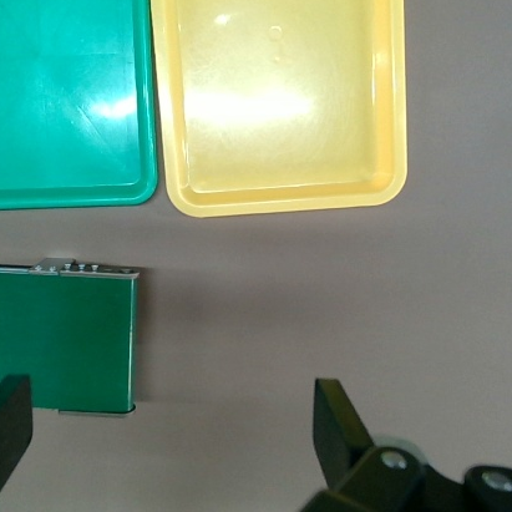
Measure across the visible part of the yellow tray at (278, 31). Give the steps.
Actual size ≈ 26.4 cm
Edges: (157, 65), (404, 60)
Size in pixels = √((404 - 157)² + (65 - 60)²) = 247 px
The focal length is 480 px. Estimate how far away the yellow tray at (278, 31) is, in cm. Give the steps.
Depth = focal length · actual size / size in pixels = 480 · 26.4 / 247 = 51.3 cm
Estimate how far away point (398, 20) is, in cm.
50.7
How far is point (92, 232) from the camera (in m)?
0.567
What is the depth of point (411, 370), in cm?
58.7
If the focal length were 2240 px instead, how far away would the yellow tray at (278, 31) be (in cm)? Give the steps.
Depth = focal length · actual size / size in pixels = 2240 · 26.4 / 247 = 239.4 cm
